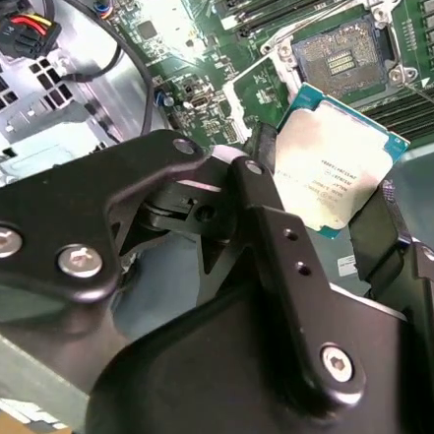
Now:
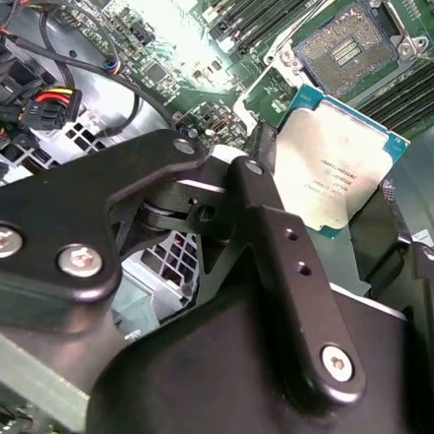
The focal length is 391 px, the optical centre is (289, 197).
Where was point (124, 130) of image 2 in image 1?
[95, 80]
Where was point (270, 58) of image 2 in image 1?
[266, 48]
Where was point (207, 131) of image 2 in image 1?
[185, 103]
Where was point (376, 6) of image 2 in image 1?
[380, 28]
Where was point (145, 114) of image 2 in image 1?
[122, 69]
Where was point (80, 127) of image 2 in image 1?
[46, 64]
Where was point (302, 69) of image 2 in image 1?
[295, 67]
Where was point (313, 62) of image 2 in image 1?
[308, 64]
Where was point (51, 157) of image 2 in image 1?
[8, 87]
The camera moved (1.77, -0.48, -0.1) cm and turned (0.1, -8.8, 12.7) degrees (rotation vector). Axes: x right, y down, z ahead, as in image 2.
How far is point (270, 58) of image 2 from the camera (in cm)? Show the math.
In image 1: (266, 48)
Lens distortion: small
With the camera's turn undone = (266, 48) rotated by (-0.1, 8.8, -12.7) degrees = (294, 51)
Shift in x = 294 - 270 = 24 px
Pixels from centre = 294 - 289 = 5 px
Depth = (focal length * move right - pixels from centre * move ahead) / shift = (391 * 1.77 - 5 * (-0.1)) / 24 = (692.07 - (-0.5)) / 24 = 692.57 / 24 = 28.9 cm
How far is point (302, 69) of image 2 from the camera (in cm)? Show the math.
In image 1: (295, 67)
Lens distortion: small
With the camera's turn undone = (295, 67) rotated by (-0.1, 8.8, -12.7) degrees = (326, 62)
Shift in x = 326 - 302 = 24 px
Pixels from centre = 326 - 289 = 37 px
Depth = (focal length * move right - pixels from centre * move ahead) / shift = (391 * 1.77 - 37 * (-0.1)) / 24 = (692.07 - (-3.7)) / 24 = 695.77 / 24 = 29.0 cm
